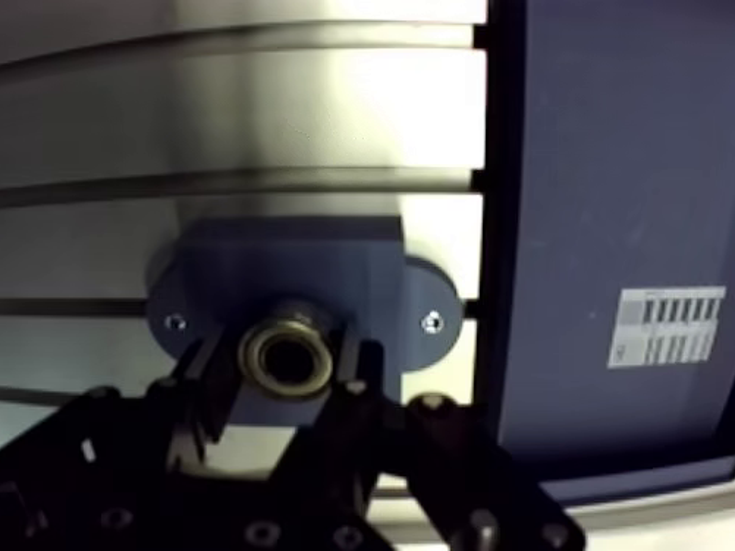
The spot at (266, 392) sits 18 centimetres from the camera.
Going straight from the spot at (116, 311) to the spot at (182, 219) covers 5 centimetres.
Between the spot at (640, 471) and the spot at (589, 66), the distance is 17 centimetres.
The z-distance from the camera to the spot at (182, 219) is 20 centimetres.
